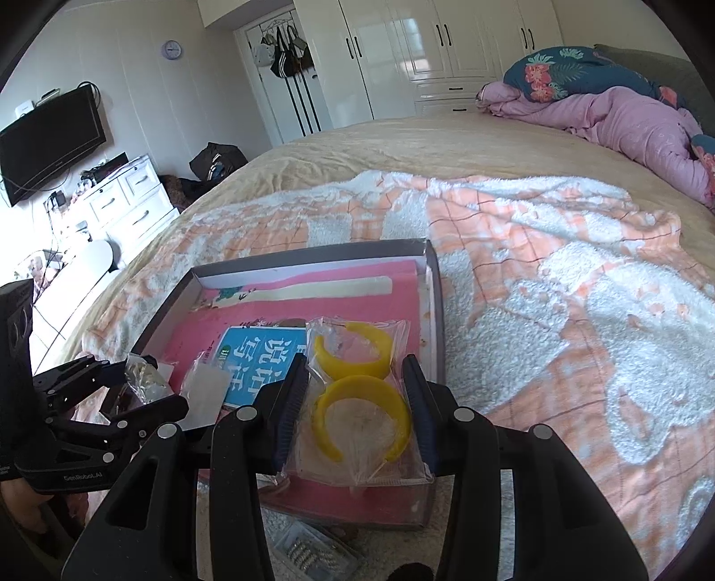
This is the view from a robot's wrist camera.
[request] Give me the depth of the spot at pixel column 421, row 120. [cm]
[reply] The camera is 109.7 cm from the spot at pixel column 421, row 120.
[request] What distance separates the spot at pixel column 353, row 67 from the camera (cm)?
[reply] 180.9 cm.
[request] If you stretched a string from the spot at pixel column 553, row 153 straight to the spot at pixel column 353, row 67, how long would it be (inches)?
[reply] Roughly 84.7 in.
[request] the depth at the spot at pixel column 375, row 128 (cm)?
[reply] I'd say 109.7 cm.
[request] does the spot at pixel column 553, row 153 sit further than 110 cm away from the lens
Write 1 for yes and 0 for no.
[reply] 0
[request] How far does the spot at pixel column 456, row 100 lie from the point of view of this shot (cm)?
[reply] The depth is 184.7 cm.
